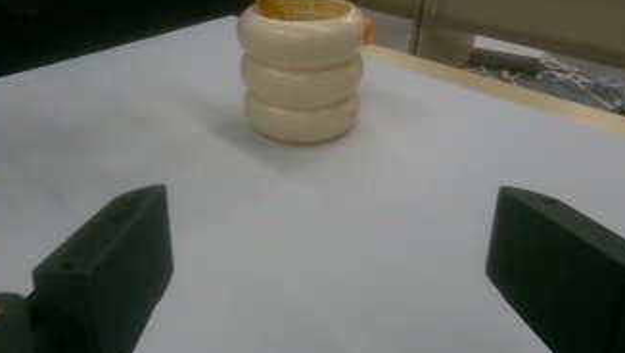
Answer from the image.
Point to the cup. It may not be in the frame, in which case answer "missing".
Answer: (301,68)
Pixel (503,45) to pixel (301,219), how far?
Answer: 2261 millimeters
